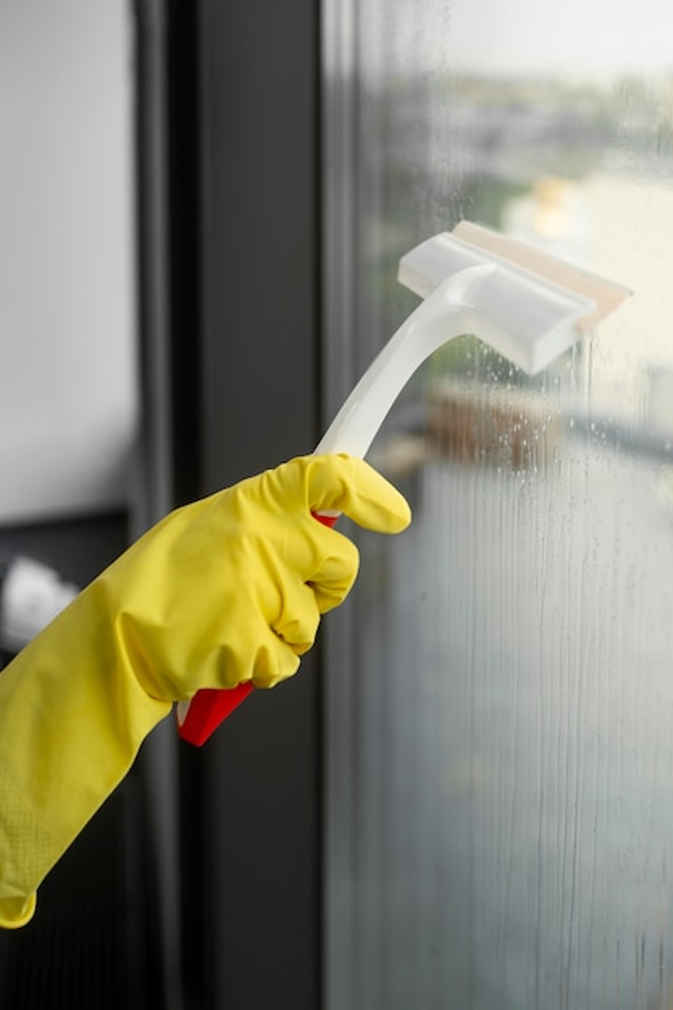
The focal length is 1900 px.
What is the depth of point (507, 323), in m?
0.75
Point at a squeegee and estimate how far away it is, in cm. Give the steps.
Location: (449, 308)
Endpoints: (178, 730), (536, 250)
Size in the image = sqrt((536 - 178)**2 + (730 - 250)**2) = 599 px
Real size ~ 25.0 cm
Distance from the camera = focal length * real size / size in the image = 1900 * 25.0 / 599 = 79.3 cm
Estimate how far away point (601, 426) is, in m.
0.86
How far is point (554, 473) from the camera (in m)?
0.90
